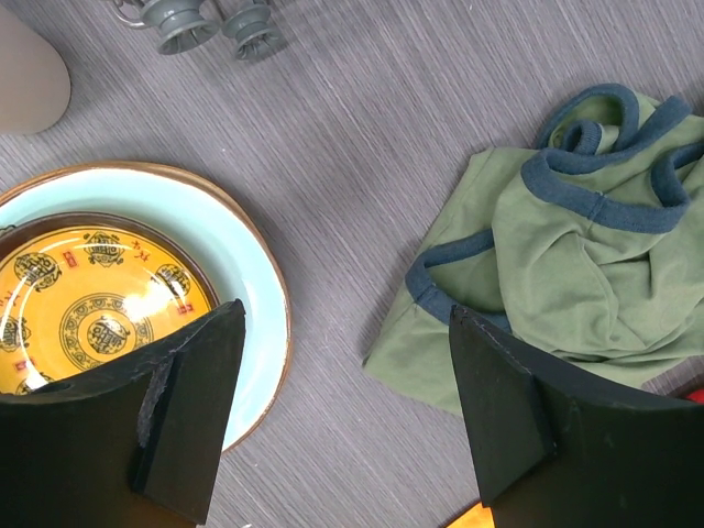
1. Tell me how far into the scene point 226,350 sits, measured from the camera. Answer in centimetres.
About 12.7 centimetres.
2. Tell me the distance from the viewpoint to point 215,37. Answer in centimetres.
It's 26.2 centimetres away.
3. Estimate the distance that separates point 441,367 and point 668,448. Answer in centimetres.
It comes to 25.5 centimetres.
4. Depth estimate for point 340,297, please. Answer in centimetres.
Somewhere near 30.4 centimetres.
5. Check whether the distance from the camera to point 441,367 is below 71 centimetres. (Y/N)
Y
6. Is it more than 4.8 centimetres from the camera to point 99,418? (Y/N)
Y
